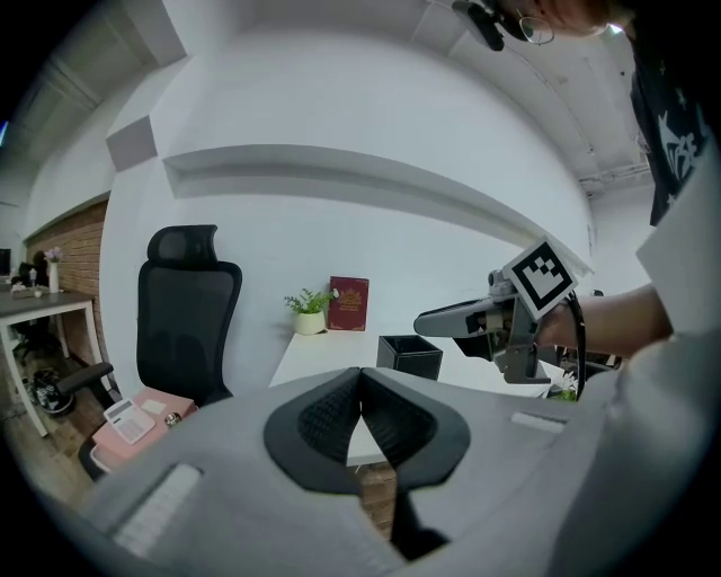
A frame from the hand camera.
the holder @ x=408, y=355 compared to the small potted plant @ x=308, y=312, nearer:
holder
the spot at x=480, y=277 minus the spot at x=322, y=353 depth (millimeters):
436
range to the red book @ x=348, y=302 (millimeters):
686
